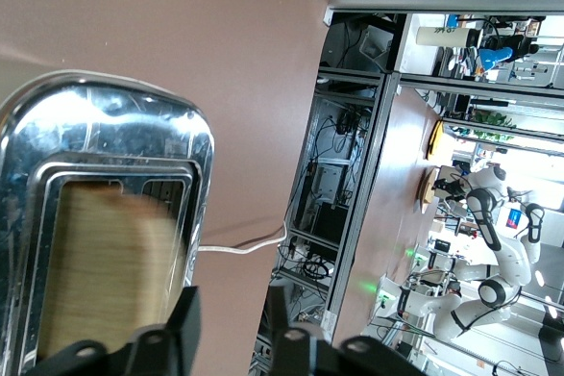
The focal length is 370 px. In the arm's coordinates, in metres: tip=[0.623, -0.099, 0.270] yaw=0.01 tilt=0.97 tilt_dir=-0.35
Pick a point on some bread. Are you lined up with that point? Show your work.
Bread: pixel (107, 269)
Spot straight below the gripper: (146, 258)
Error right in the image ≈ -0.014 m
Error up in the image ≈ -0.005 m
Image right, in the arm's axes = (cos(yaw), sin(yaw)) = (cos(0.01), sin(0.01)) = (1.000, 0.010)
Image up, in the arm's axes = (-sin(yaw), cos(yaw)) = (-0.010, 1.000)
Move = error right × image right + error up × image up = -0.014 × (1.000, 0.010) + (-0.005) × (-0.010, 1.000) = (-0.014, -0.005) m
Goal = tip + move = (0.623, -0.099) + (-0.014, -0.005) = (0.609, -0.104) m
Length of the move = √((-0.014)² + (-0.005)²) = 0.015 m
Lined up (within 0.02 m)? 0.015 < 0.02, so yes
